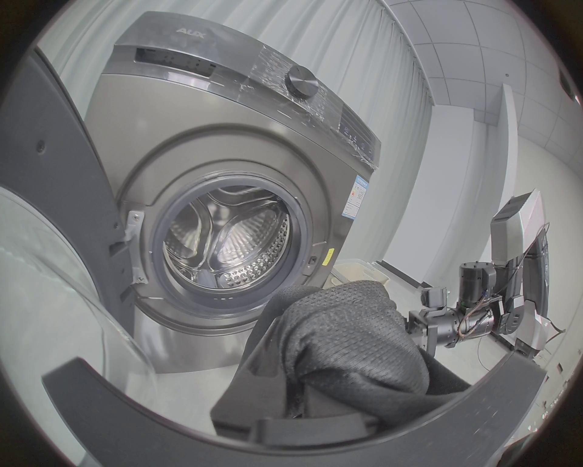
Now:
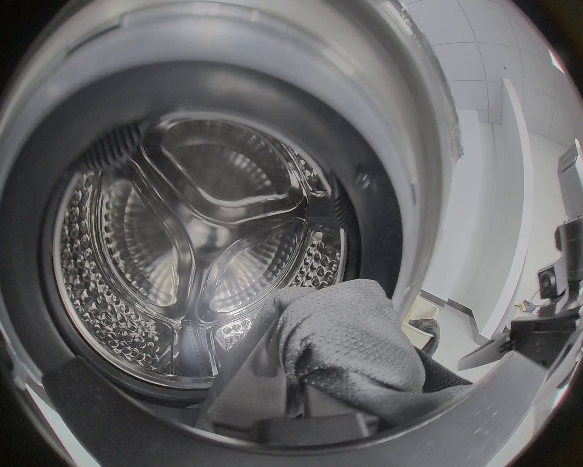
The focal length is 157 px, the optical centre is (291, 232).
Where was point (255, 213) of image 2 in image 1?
[249, 199]
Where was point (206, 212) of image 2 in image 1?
[219, 198]
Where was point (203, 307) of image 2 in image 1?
[214, 259]
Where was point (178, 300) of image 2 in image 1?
[197, 253]
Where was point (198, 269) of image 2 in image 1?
[212, 233]
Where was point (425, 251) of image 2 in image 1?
[330, 225]
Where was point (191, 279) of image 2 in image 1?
[207, 240]
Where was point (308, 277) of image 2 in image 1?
[282, 241]
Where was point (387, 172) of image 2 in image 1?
[282, 197]
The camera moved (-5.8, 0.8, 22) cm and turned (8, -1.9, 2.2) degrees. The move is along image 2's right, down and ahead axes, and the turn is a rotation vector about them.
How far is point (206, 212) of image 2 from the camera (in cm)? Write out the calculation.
Match in image 1: (219, 198)
Lens distortion: too large to triangulate
Estimated depth ~ 27.9 cm
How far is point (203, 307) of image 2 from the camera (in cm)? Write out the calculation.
Match in image 1: (214, 259)
Lens distortion: too large to triangulate
Estimated depth ~ 33.6 cm
